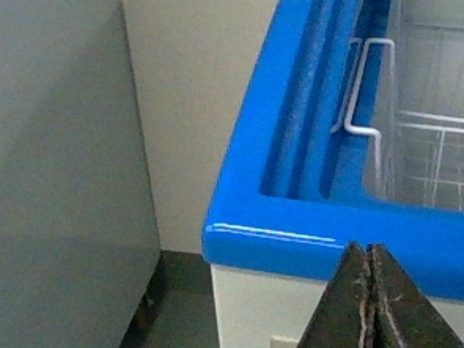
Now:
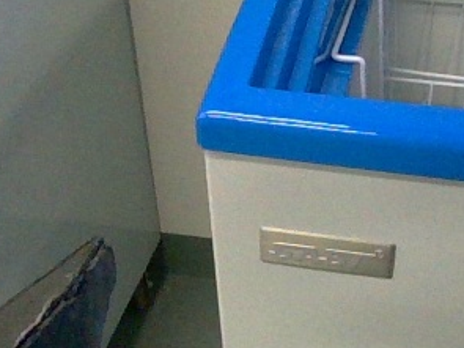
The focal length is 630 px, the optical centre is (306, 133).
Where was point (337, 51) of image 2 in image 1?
[350, 120]
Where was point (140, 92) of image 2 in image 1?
[139, 110]
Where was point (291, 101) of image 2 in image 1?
[302, 212]
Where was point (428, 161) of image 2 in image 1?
[454, 286]
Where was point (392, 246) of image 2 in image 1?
out of view
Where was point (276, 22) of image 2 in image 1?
[284, 106]
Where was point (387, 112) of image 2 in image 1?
[409, 229]
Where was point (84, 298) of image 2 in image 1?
on the gripper
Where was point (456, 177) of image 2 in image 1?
out of view
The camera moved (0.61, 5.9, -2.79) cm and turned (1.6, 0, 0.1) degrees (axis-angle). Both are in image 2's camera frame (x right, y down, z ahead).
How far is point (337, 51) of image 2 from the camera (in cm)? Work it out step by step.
Same point in image 1: (350, 120)
Lens distortion: small
Corrected for the turn = (350, 120) rotated by (-1.6, 0, -0.1) degrees = (350, 138)
Disparity in y = 138 - 51 = 87 px
Pixels from centre = 138 - 133 = 5 px
Depth = (focal length * move down - pixels from centre * move ahead) / disparity = (630 * 5.9 - 5 * (-2.79)) / 87 = (3717 - (-13.95)) / 87 = 3730.95 / 87 = 42.9 cm
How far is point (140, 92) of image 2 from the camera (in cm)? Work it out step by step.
Same point in image 1: (139, 110)
Lens distortion: small
Corrected for the turn = (139, 110) rotated by (-1.6, 0, -0.1) degrees = (139, 128)
Disparity in y = 128 - 92 = 36 px
Pixels from centre = 128 - 133 = -5 px
Depth = (focal length * move down - pixels from centre * move ahead) / disparity = (630 * 5.9 - (-5) * (-2.79)) / 36 = (3717 - 13.95) / 36 = 3703.05 / 36 = 102.9 cm
